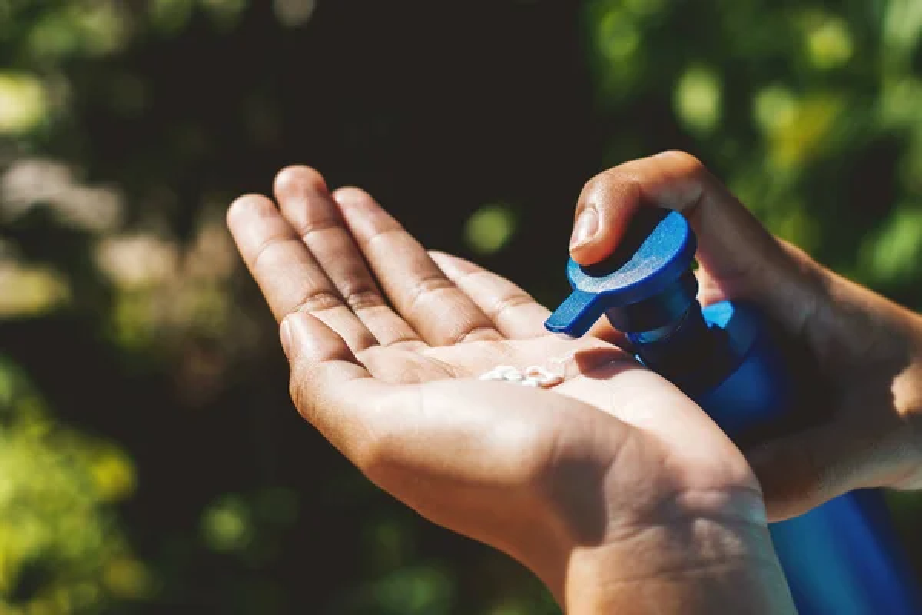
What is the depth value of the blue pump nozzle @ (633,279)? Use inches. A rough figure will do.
Around 16 in.

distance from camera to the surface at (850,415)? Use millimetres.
About 465 mm from the camera.

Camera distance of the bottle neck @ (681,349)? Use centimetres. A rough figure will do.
That's 43 cm.

